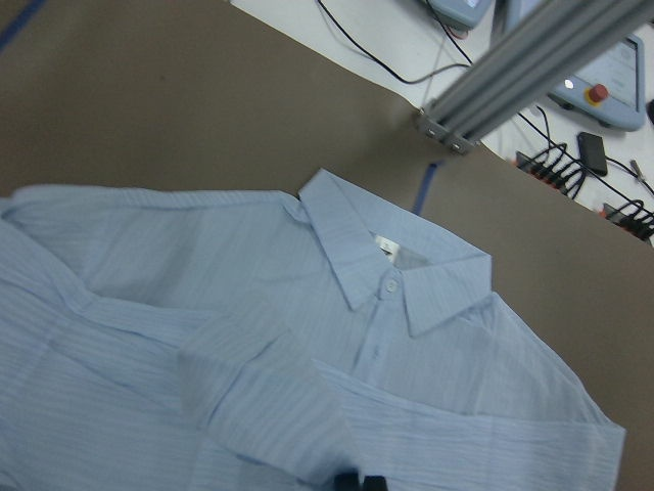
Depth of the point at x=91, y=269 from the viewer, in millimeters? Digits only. 346
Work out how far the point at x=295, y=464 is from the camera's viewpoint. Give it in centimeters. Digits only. 20.4
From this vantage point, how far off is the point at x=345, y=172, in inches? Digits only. 18.0
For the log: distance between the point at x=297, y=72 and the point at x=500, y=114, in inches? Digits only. 8.0
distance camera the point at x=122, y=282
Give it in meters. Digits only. 0.352
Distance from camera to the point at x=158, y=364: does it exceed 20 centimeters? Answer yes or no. yes
